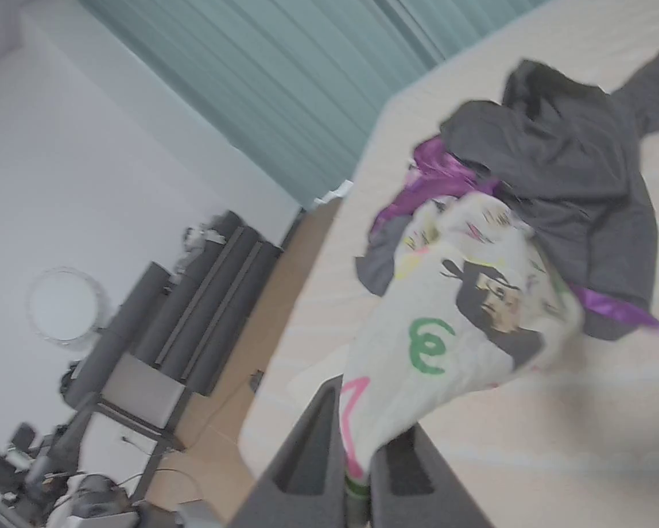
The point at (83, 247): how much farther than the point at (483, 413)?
1.43 m

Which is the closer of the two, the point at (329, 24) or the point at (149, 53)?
the point at (329, 24)

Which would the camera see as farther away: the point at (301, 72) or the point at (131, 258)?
the point at (131, 258)

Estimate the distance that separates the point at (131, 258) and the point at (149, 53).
1.54 m

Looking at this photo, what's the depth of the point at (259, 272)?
2.19 m

